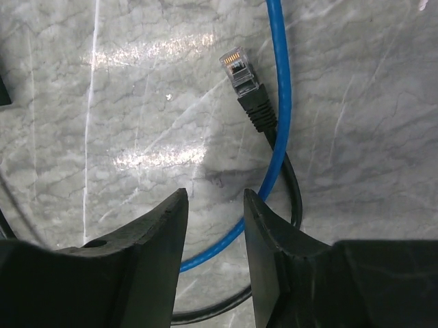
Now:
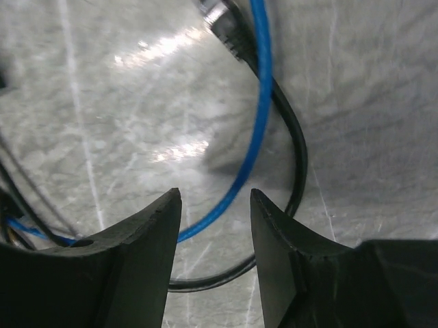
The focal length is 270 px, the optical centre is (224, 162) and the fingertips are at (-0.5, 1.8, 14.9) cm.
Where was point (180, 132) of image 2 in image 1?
[187, 178]
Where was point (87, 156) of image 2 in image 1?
[85, 184]
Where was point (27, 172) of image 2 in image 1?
[12, 188]
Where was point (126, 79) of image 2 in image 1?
[143, 122]
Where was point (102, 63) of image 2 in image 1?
[123, 103]
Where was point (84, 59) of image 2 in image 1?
[104, 95]
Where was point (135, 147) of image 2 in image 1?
[138, 183]
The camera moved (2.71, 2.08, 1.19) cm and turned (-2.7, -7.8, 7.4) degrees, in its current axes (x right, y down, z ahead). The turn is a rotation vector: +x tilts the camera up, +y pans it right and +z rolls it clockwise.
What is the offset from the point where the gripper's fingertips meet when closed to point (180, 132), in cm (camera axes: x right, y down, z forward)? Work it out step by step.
In image 1: (187, 178)
Lens distortion: small
With the camera's turn undone = (187, 178) rotated by (2.7, 7.8, -7.4) degrees = (225, 167)
Shift in x = 225 - 180 = 45 px
Pixels from centre = 225 - 224 = 1 px
Depth = (focal length * move right - pixels from centre * move ahead) / shift = (270 * 2.71 - 1 * 1.19) / 45 = (731.7 - 1.19) / 45 = 730.51 / 45 = 16.2 cm
Right of the camera = (x - centre x) * depth / focal length = (180 - 224) * 16.2 / 270 = -2.6 cm
Down from the camera = (y - centre y) * depth / focal length = (132 - 162) * 16.2 / 270 = -1.8 cm
Offset = (right, down, depth) - fingertips = (-2.6, -1.8, 16.2) - (-0.5, 1.8, 14.9) = (-2.1, -3.6, 1.3) cm
Would the fingertips close on that exact spot? no
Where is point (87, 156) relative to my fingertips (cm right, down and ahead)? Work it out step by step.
In image 1: (85, 184)
Lens distortion: small
With the camera's turn undone = (85, 184) rotated by (2.7, 7.8, -7.4) degrees = (132, 185)
Shift in x = 132 - 87 = 45 px
Pixels from centre = 132 - 224 = -92 px
Depth = (focal length * move right - pixels from centre * move ahead) / shift = (270 * 2.71 - (-92) * 1.19) / 45 = (731.7 - (-109.48)) / 45 = 841.18 / 45 = 18.7 cm
Right of the camera = (x - centre x) * depth / focal length = (87 - 224) * 18.7 / 270 = -9.5 cm
Down from the camera = (y - centre y) * depth / focal length = (156 - 162) * 18.7 / 270 = -0.4 cm
Offset = (right, down, depth) - fingertips = (-9.5, -0.4, 18.7) - (-0.5, 1.8, 14.9) = (-9.0, -2.2, 3.8) cm
Would the fingertips close on that exact spot? no
